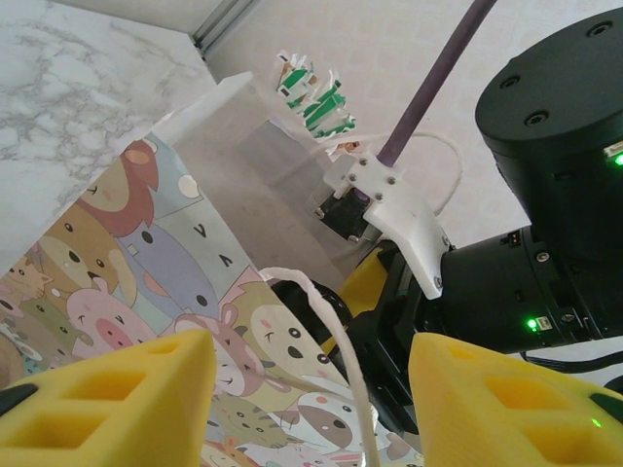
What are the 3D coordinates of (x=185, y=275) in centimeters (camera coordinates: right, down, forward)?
(-5.4, 1.9, 16.4)

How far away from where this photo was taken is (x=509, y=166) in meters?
0.122

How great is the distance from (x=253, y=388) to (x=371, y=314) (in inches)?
2.80

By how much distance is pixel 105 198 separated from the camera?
0.155 metres

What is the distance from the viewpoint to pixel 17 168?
1.181 feet

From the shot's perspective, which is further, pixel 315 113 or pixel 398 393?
pixel 315 113

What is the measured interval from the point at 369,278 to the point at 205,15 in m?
0.671

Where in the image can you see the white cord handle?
(326,306)

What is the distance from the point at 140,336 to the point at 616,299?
0.214 meters

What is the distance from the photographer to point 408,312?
0.168 m

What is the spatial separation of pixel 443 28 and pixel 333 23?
0.609 ft

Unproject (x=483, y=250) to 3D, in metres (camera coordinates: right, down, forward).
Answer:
(0.083, 0.009, 0.182)

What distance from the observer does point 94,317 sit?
20.3 cm

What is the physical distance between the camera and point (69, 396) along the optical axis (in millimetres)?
63

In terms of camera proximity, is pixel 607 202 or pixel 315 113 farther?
pixel 315 113

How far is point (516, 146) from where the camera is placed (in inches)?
4.42

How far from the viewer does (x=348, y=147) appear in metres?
0.475

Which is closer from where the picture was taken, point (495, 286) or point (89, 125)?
point (495, 286)
